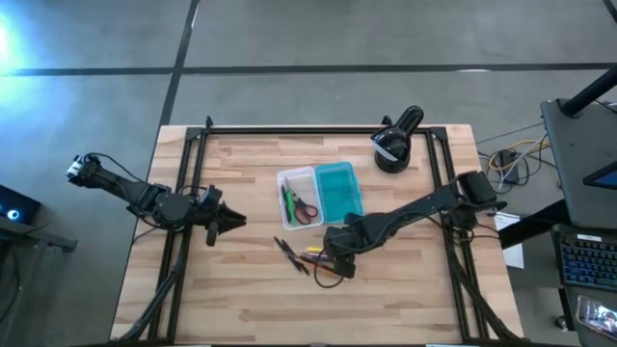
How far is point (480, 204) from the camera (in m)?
0.673
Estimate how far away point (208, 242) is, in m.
0.747
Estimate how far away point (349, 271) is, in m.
0.861
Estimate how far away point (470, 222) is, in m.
0.881
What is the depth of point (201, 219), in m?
0.788
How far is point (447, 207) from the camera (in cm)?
65.4
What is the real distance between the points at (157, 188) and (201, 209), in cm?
12.1
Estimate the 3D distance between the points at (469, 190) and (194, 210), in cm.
65.7
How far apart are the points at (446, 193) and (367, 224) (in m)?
0.193
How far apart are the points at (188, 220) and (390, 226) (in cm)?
50.2
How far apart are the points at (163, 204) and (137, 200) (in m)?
0.102
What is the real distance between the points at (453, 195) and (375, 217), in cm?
18.0
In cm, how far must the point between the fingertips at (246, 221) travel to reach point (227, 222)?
5.7
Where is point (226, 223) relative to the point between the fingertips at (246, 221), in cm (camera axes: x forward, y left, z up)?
-3.5, 4.7, 0.0
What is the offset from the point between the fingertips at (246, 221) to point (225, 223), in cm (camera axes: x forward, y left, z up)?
-3.6, 4.9, 0.0
